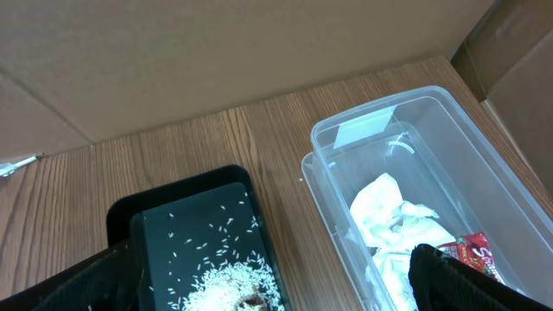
Q1. Report fingertip-to-black tray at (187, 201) range. Use cm.
A1. 33 cm from the fingertips.

